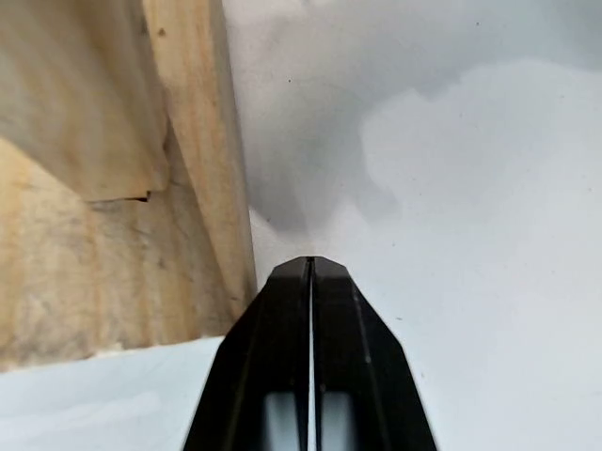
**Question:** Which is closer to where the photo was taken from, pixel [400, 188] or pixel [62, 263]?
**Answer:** Pixel [62, 263].

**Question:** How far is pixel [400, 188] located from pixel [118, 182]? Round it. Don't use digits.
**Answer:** Ten centimetres.

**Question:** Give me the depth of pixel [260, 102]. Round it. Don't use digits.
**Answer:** Twelve centimetres.

